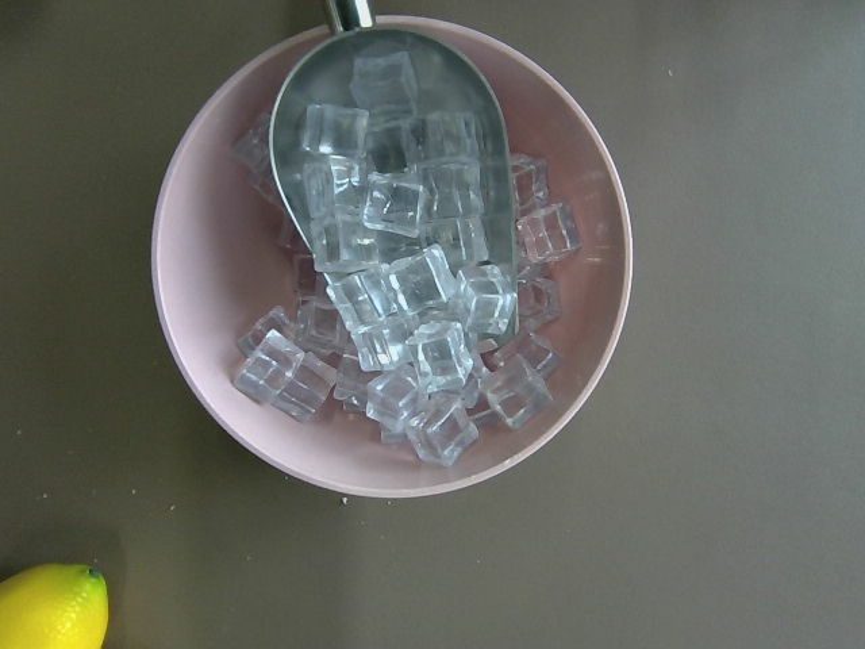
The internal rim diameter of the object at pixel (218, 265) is 193mm.
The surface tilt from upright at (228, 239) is 20°.
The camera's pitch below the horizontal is 89°.
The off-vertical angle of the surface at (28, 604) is 50°.
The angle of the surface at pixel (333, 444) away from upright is 15°.
